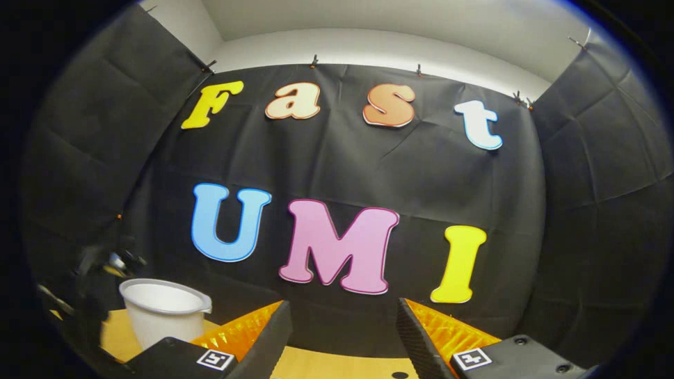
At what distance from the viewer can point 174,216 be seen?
676mm

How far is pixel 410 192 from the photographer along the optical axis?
2.176ft

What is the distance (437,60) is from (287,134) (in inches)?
39.88

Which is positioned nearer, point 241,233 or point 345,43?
point 241,233

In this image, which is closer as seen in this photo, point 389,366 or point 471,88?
point 389,366

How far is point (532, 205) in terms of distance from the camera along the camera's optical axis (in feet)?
2.029

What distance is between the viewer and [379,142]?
729mm

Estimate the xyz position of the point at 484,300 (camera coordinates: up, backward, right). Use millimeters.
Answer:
(-411, -536, 497)

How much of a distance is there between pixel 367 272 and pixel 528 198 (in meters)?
0.701

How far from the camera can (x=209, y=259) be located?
63.3 cm

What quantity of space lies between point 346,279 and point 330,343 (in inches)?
10.33

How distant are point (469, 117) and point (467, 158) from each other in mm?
237

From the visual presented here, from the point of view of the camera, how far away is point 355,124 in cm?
76.1

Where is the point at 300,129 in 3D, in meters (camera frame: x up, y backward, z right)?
(0.243, -0.761, -0.131)

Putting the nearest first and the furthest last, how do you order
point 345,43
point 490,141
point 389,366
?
1. point 389,366
2. point 490,141
3. point 345,43

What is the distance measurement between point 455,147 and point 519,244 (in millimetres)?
471

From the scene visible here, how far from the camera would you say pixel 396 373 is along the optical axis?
41.4 cm

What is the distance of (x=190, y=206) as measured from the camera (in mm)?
684

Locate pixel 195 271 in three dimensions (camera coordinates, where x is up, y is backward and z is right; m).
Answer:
(-0.314, -0.621, -0.509)

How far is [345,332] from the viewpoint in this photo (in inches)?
21.59

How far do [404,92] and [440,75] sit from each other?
344 millimetres

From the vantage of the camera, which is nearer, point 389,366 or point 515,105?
point 389,366

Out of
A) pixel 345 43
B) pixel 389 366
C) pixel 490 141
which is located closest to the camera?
pixel 389 366
